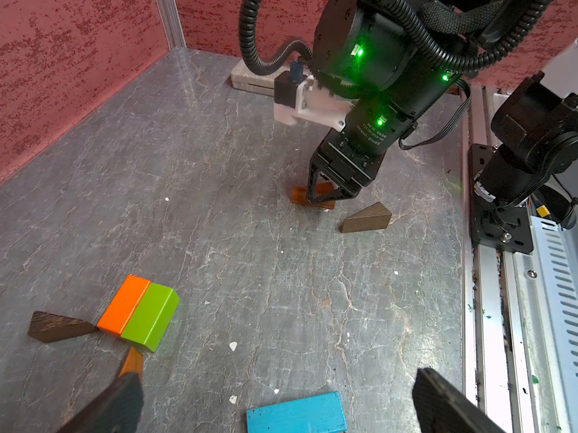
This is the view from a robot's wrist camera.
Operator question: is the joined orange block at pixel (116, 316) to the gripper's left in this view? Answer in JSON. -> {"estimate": true}
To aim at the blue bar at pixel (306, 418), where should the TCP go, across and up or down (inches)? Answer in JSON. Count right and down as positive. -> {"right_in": 1.1, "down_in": 6.9}
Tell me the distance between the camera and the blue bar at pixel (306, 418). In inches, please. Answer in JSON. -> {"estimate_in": 10.1}
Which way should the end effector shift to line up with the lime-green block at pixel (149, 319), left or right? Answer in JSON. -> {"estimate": "left"}
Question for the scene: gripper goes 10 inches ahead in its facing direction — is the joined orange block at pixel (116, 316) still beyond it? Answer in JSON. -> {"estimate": false}
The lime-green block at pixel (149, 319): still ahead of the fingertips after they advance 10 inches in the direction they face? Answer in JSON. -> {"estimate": false}
